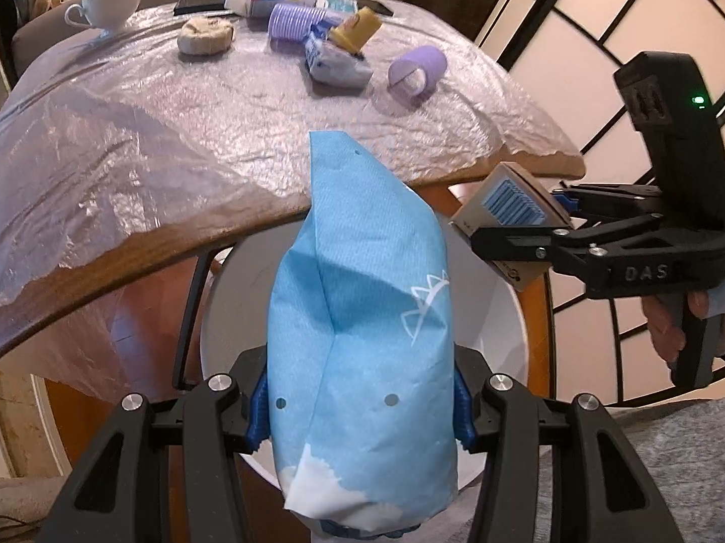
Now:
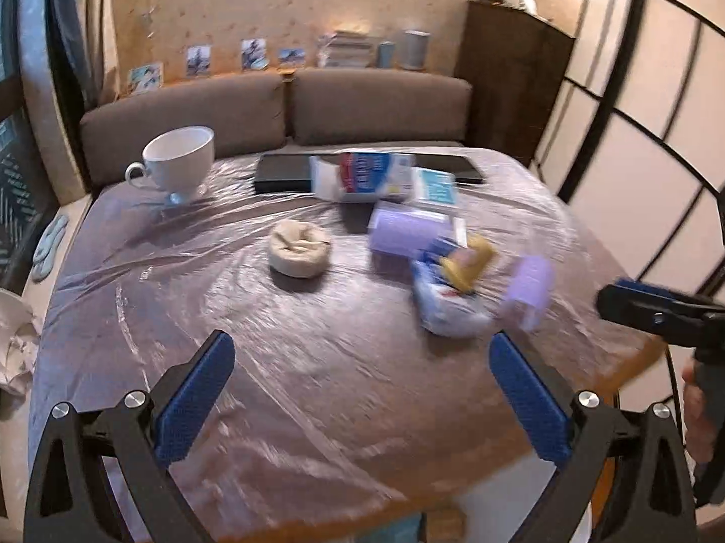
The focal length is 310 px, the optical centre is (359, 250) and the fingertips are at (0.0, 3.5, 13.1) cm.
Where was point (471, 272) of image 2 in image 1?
[355, 33]
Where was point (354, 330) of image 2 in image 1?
[245, 80]
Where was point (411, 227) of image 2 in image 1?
[303, 12]
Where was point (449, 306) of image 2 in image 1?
[331, 53]
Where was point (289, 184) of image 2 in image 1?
[205, 7]
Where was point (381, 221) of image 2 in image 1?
[278, 11]
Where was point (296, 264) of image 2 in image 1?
[201, 40]
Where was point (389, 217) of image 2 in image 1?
[285, 8]
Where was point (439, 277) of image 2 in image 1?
[325, 38]
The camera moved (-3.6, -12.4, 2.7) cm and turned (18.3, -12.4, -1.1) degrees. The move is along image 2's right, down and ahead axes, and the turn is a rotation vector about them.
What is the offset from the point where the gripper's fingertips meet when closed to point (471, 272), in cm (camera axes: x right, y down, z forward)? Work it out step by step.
Same point in image 1: (355, 33)
Lens distortion: too large to triangulate
Depth by eye ≈ 23.0 cm
Right of the camera ≈ 8.7 cm
Down from the camera ≈ 1.7 cm
Offset = (right, down, depth) − fingertips = (8.7, 1.7, 23.0) − (0.0, 3.5, 13.1) = (8.7, -1.8, 9.9) cm
Between the fingers? no
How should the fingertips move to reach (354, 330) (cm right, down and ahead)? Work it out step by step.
Same point in image 1: (245, 80)
Lens distortion: too large to triangulate
Depth by eye ≈ 23.0 cm
Right of the camera = (x − centre x) × depth / focal length = (354 − 359) × 23.0 / 310 = -0.4 cm
Down from the camera = (y − centre y) × depth / focal length = (330 − 250) × 23.0 / 310 = 5.9 cm
Offset = (right, down, depth) − fingertips = (-0.4, 5.9, 23.0) − (0.0, 3.5, 13.1) = (-0.4, 2.4, 9.9) cm
Between the fingers? no
